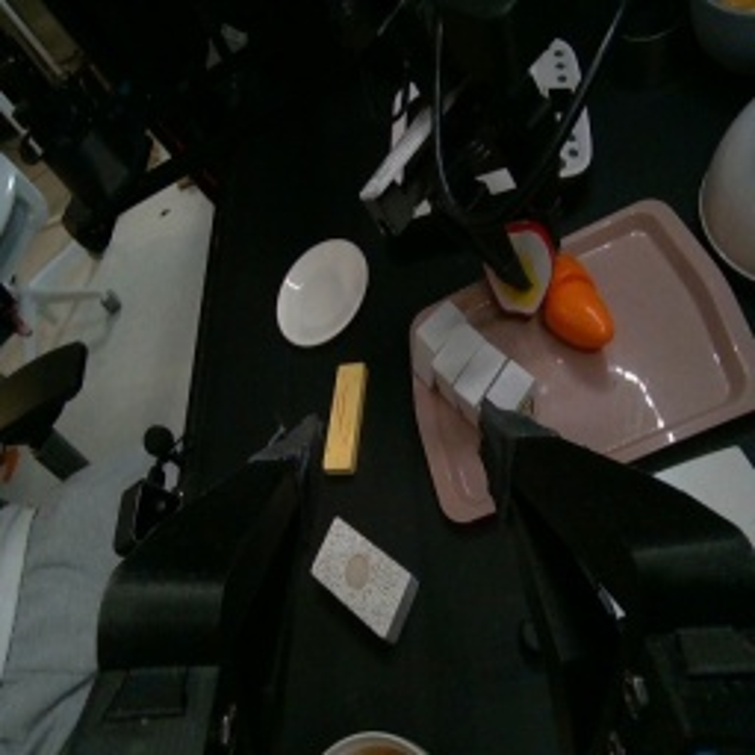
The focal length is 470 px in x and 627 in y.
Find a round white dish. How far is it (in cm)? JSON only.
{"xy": [317, 293], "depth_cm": 52.1}
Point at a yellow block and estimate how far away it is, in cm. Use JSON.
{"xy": [343, 414], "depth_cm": 43.1}
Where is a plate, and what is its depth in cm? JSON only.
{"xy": [650, 370], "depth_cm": 34.4}
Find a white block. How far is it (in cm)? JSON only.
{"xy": [367, 576], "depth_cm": 34.7}
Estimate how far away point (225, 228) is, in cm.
65.2
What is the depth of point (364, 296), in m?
0.49
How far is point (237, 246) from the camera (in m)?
0.62
